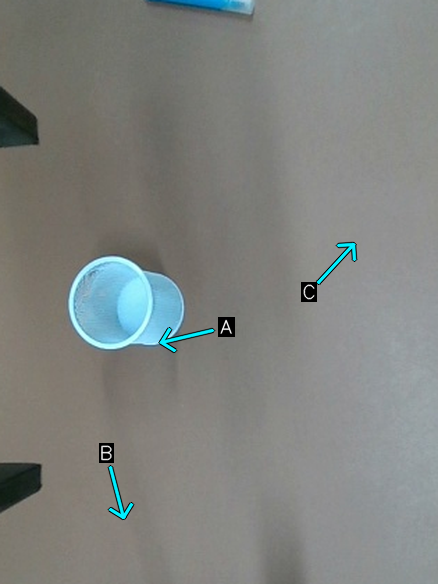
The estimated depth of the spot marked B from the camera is 60.5 cm.
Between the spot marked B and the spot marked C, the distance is 40.3 cm.
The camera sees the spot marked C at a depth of 56.3 cm.
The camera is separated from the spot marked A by 60.6 cm.
